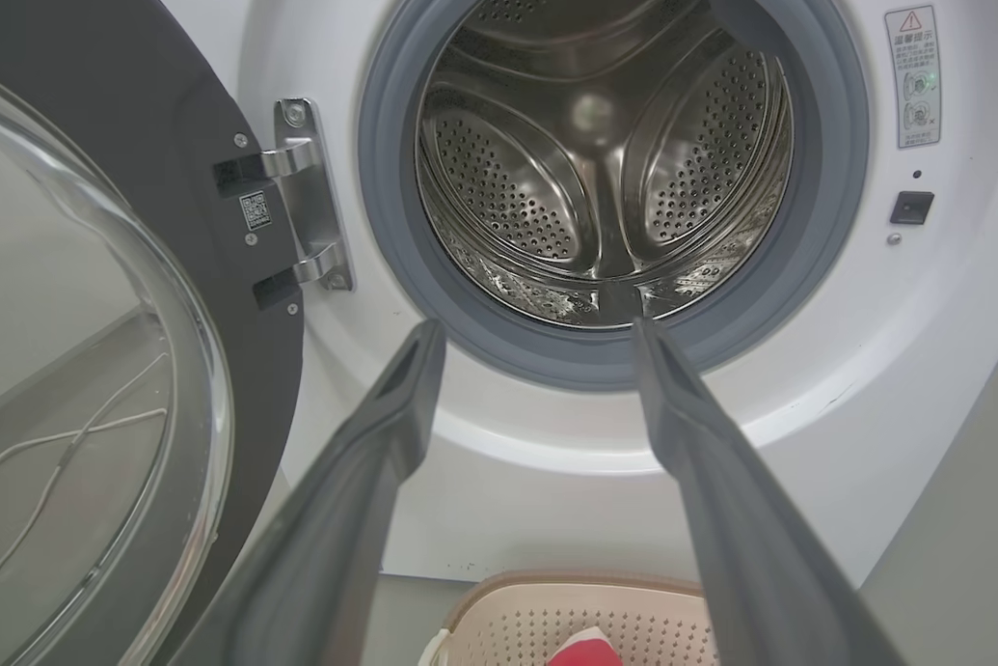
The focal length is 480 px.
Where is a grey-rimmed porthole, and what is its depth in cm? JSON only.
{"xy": [500, 112], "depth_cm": 67.7}
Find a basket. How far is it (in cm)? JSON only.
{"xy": [526, 609], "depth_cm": 45.5}
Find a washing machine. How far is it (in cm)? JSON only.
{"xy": [278, 165], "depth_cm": 30.2}
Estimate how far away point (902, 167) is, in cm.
30.7
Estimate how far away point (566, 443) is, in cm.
45.1
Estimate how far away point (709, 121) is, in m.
0.673
